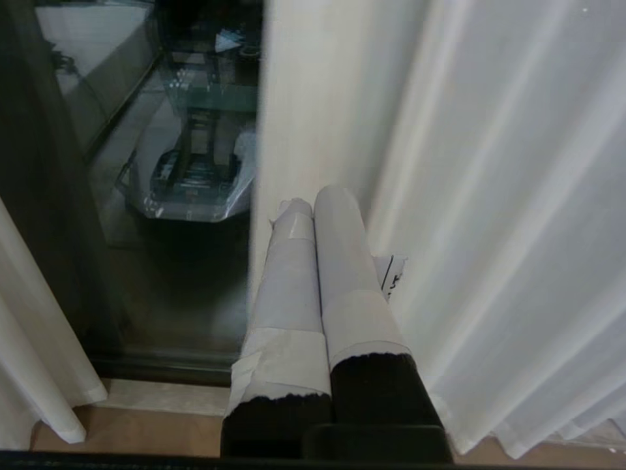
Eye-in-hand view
Query: From the camera, how far is the spot at pixel 439,209? [inches]
Result: 22.0 inches
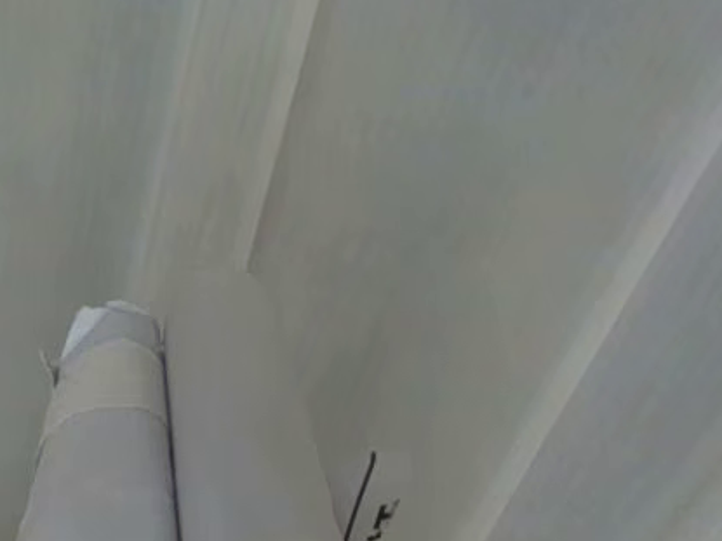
Query: From the camera, how far is the spot at pixel 655,296? [inches]
Result: 24.2 inches
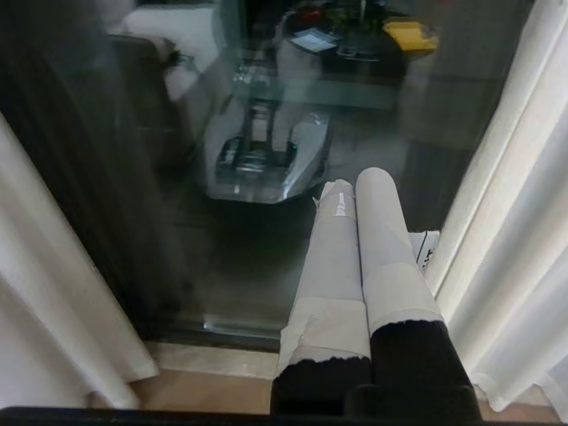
Query: From the camera, how far is the spot at pixel 561,386? [inches]
Result: 37.6 inches
